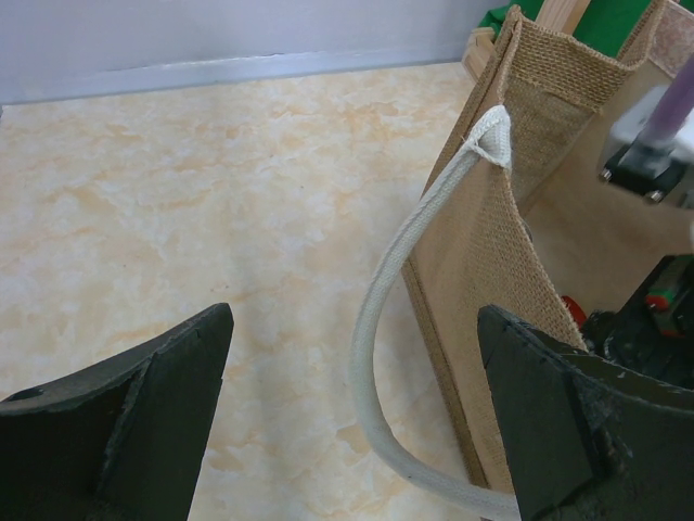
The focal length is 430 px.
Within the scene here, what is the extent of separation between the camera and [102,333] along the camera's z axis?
0.383 metres

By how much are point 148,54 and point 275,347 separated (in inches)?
16.63

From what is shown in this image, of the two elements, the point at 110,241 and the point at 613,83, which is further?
the point at 110,241

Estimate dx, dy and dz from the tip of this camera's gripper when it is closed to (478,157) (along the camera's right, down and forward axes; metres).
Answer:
(0.056, -0.066, 0.042)

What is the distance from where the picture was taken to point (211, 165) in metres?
0.488

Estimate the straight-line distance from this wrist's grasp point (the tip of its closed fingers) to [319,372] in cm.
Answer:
24.9

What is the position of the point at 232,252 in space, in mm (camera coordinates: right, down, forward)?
(-123, -9, 434)

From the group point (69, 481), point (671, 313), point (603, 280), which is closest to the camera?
point (69, 481)

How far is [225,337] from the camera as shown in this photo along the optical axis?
0.468 feet

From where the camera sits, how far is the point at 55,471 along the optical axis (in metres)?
0.063

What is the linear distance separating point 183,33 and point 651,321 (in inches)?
22.88

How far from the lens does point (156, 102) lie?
1.736 feet

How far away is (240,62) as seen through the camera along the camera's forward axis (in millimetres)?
572

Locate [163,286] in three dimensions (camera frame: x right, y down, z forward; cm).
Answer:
(-18.4, 2.4, 41.0)

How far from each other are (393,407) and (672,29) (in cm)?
33.0

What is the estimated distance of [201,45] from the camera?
0.546 meters

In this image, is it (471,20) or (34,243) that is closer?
(34,243)

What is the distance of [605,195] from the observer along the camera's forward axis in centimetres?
33.5

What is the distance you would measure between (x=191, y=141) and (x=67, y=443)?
0.492 metres

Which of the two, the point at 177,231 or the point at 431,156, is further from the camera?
the point at 431,156

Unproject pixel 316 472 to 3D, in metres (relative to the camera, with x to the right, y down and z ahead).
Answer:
(-0.030, 0.172, 0.343)

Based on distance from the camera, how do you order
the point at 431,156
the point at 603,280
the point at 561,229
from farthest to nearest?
the point at 431,156 > the point at 561,229 > the point at 603,280

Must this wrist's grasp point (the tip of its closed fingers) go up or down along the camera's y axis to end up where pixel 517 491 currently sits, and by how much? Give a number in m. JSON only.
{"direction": "down", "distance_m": 0.043}

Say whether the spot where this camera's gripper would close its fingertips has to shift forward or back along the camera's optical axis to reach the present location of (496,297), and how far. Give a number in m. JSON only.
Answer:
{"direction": "forward", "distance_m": 0.043}

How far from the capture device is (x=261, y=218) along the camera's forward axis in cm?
45.8

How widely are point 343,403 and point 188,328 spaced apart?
0.910 feet

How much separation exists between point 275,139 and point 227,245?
0.515 feet
